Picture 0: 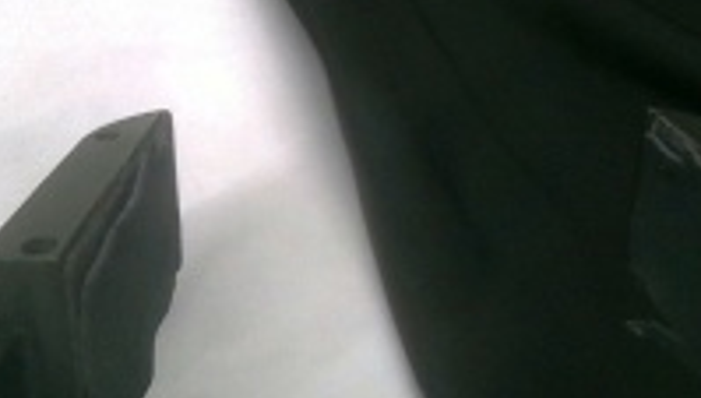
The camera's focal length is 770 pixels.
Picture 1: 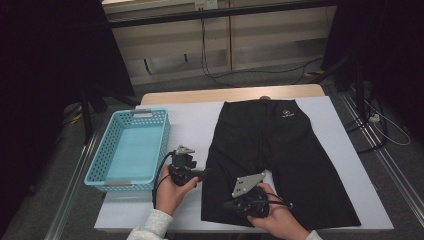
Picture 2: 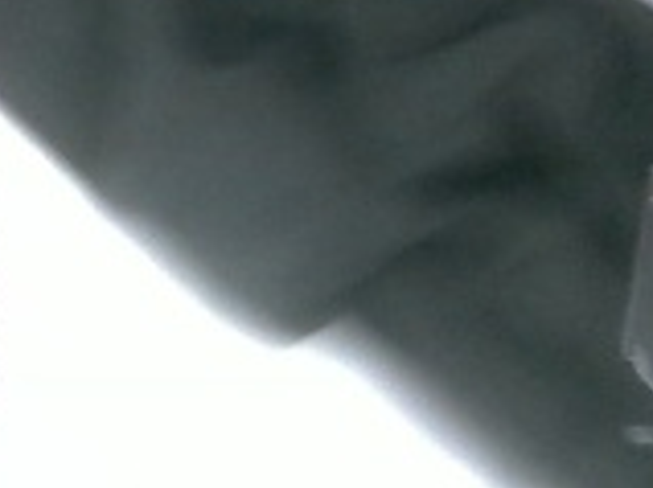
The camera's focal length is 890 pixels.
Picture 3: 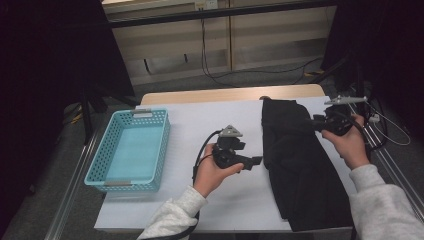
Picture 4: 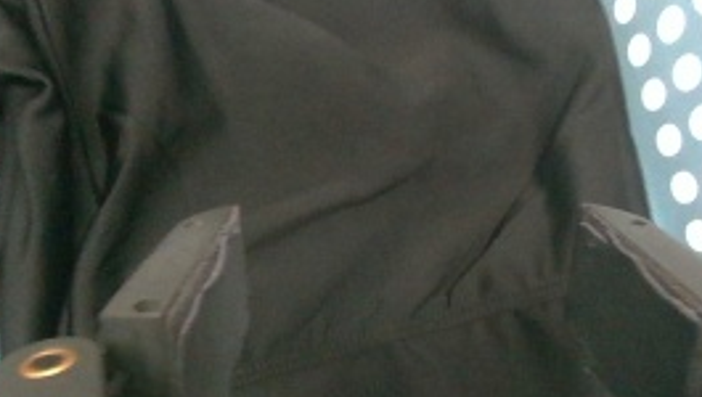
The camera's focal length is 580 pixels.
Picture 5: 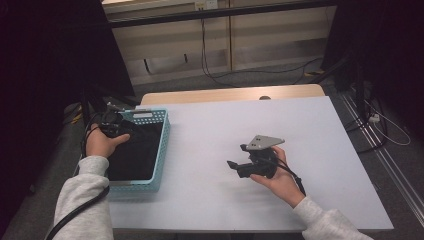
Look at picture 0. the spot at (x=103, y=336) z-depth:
0.072 m
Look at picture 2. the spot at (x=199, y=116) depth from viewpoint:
0.233 m
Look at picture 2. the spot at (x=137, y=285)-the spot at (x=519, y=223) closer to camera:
The spot at (x=137, y=285)
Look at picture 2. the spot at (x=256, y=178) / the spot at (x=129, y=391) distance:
0.067 m
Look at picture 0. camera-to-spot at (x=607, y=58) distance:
0.140 m
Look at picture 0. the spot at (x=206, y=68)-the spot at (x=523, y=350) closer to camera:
The spot at (x=523, y=350)
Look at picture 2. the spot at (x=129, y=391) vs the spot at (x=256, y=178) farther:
The spot at (x=256, y=178)
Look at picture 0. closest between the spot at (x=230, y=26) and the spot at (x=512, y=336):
The spot at (x=512, y=336)
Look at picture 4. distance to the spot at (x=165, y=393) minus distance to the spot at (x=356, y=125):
-0.121 m
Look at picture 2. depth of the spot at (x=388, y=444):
0.207 m
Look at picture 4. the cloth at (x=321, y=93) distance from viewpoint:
0.190 m
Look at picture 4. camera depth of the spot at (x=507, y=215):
0.189 m
